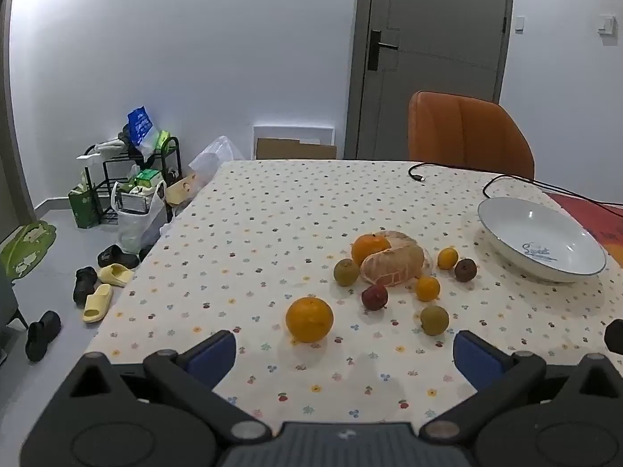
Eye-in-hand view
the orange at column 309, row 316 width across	1.5 inches.
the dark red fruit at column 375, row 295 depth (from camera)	12.0 inches.
